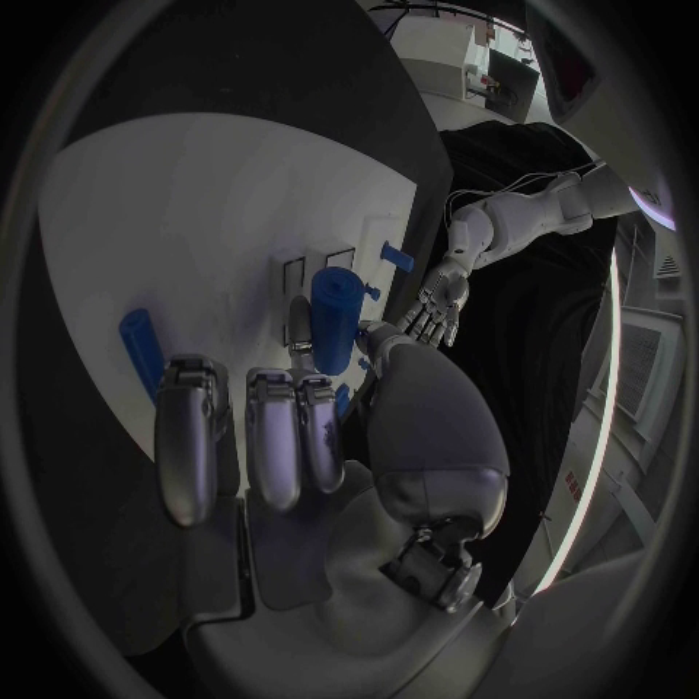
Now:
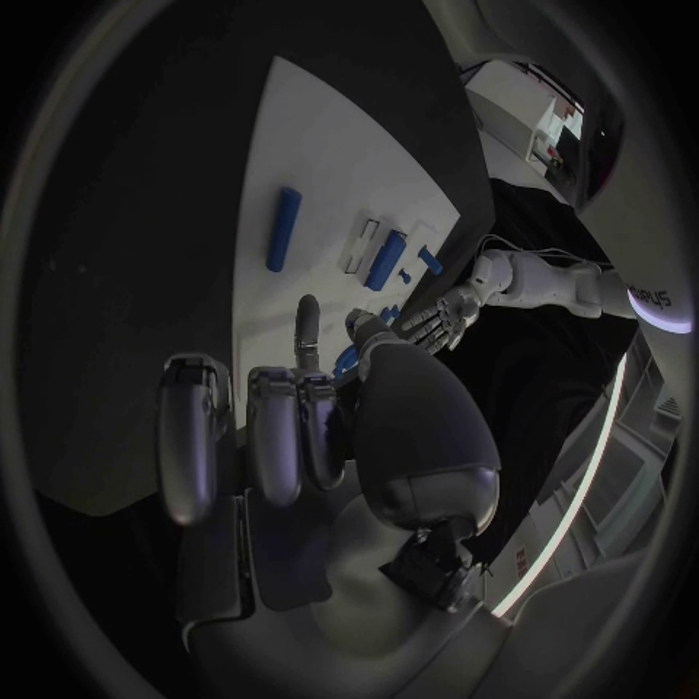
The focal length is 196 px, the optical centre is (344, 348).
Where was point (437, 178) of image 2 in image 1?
[375, 153]
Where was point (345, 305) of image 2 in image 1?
hidden
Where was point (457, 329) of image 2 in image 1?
[451, 319]
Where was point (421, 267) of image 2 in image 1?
[388, 269]
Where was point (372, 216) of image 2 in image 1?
[290, 256]
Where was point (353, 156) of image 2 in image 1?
[218, 192]
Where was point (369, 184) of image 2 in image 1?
[267, 214]
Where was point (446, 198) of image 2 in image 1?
[395, 174]
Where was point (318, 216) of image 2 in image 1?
[204, 310]
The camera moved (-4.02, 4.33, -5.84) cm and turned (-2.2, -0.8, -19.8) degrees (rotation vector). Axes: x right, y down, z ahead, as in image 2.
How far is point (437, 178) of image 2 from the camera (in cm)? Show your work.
Match in image 1: (375, 153)
Lens distortion: too large to triangulate
Depth ≈ 20.5 cm
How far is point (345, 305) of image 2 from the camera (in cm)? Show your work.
Match in image 1: hidden, so can't triangulate
Depth ≈ 27.0 cm
